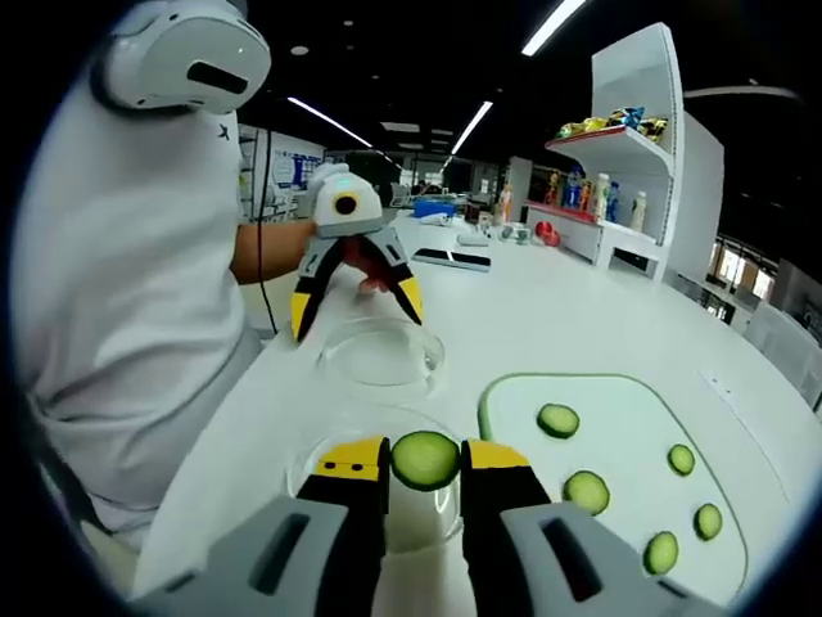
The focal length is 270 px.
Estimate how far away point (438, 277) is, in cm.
46.4
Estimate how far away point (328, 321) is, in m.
0.29
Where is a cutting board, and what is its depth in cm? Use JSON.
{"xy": [623, 440], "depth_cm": 15.1}
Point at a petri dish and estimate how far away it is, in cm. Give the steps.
Position in the image: (378, 359)
Opposite edges: (322, 351), (442, 368)
Size in the image = √((442 − 322)² + (368 − 351)²) = 121 px
Physical size ≈ 11.2 cm
Distance from the camera = focal length × physical size ÷ size in the image = 270 × 11.2 ÷ 121 = 25.0 cm
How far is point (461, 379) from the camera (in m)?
0.22
